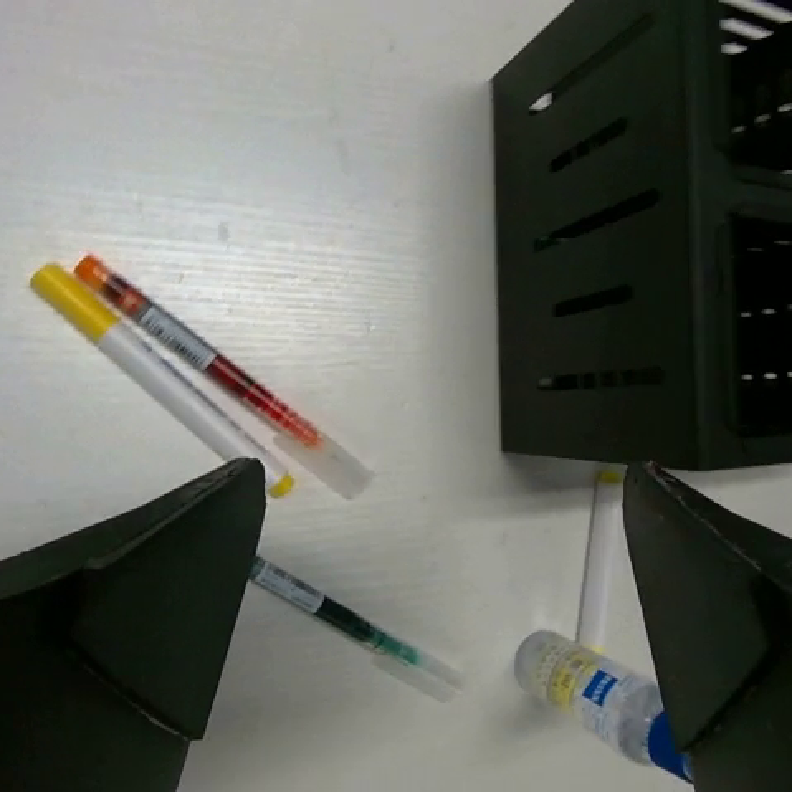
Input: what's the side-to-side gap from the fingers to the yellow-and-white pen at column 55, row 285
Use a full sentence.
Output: The lateral offset of the yellow-and-white pen at column 55, row 285 from the gripper fingertips is 14.5 centimetres to the left.
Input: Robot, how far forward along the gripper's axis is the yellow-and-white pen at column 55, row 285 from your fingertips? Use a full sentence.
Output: Counting only the direction the gripper points, the yellow-and-white pen at column 55, row 285 is ahead of the jaw tips by 10.0 centimetres.
